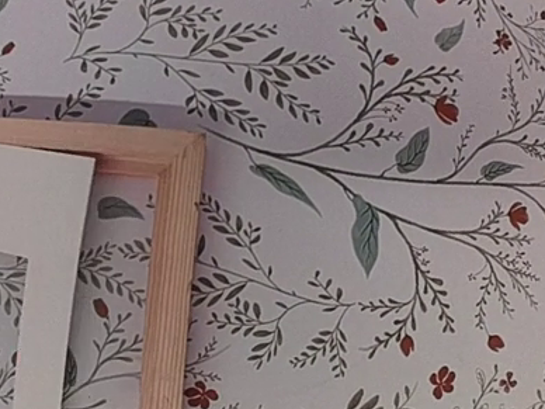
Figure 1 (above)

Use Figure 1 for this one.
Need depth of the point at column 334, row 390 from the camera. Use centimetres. 22.5
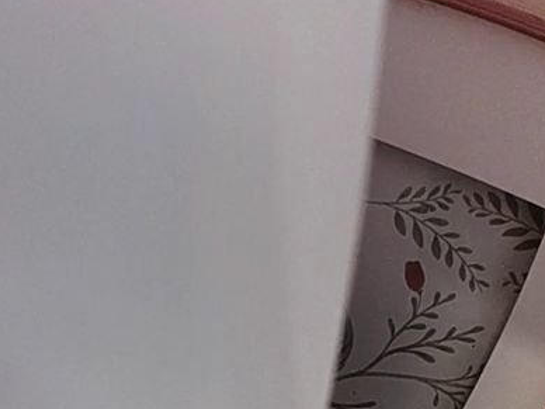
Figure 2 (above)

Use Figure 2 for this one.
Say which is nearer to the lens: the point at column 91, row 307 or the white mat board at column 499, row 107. white mat board at column 499, row 107
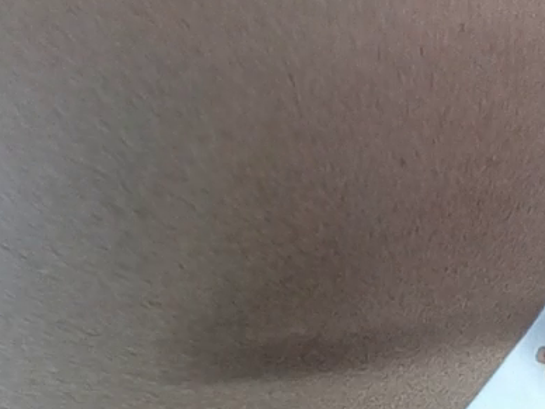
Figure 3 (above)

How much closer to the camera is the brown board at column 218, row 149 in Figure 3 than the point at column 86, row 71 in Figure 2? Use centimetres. 8.9
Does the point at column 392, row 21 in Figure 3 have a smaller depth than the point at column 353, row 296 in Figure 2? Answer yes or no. yes
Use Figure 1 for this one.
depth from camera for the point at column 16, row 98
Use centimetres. 22.3
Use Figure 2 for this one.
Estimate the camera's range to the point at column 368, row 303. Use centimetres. 15.3
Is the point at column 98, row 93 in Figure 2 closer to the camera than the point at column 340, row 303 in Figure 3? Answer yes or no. no
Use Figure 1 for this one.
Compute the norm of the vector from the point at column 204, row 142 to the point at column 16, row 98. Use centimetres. 10.7
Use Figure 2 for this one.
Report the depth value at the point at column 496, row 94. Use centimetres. 14.0
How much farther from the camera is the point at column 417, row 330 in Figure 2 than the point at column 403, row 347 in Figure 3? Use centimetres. 3.7
